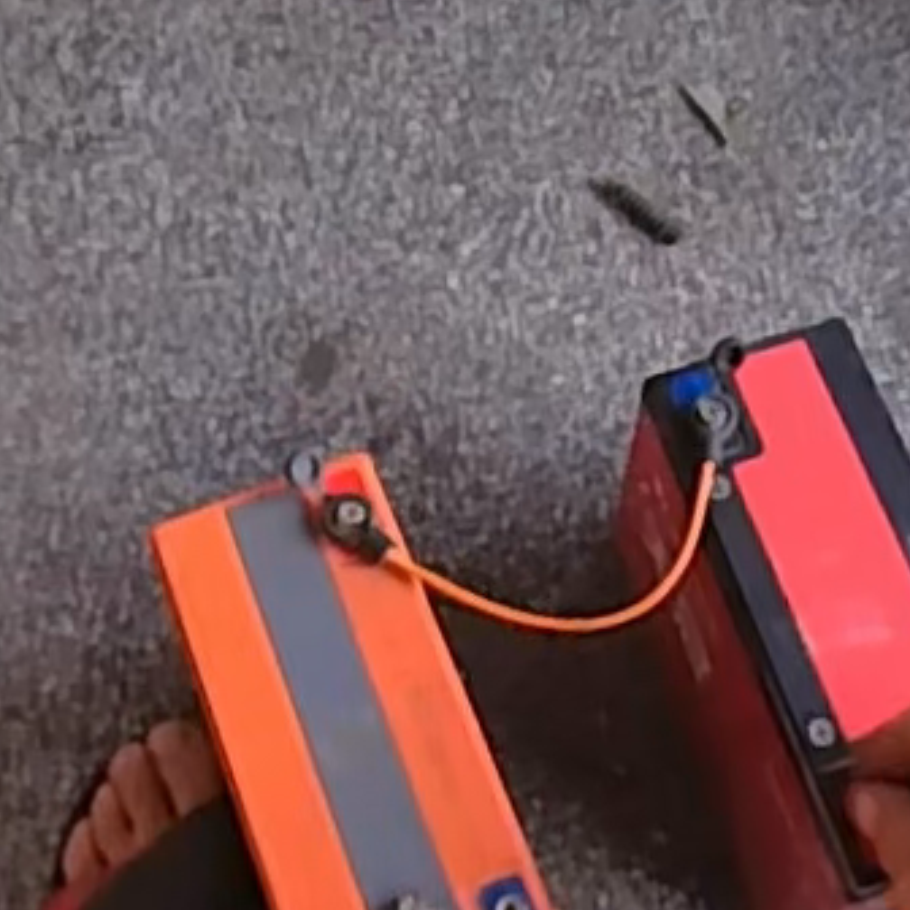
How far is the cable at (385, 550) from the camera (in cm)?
50.6
